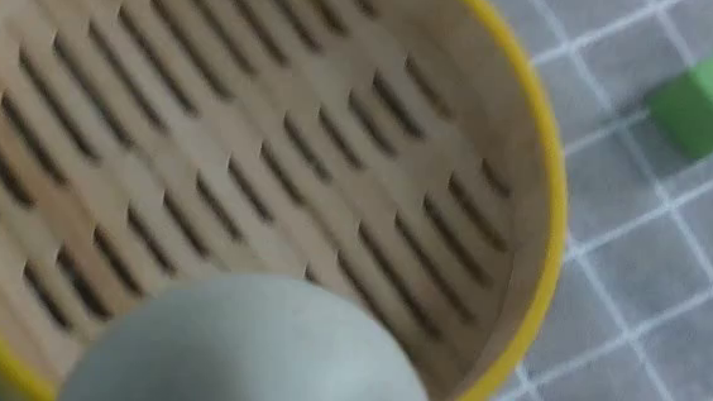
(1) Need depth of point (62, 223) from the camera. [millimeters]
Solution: 370
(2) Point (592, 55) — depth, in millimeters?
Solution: 486
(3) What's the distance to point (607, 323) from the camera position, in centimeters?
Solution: 44.5
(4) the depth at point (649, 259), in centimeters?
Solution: 45.9
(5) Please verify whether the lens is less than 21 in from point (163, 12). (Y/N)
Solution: Y
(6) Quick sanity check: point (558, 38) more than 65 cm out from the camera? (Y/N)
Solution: N
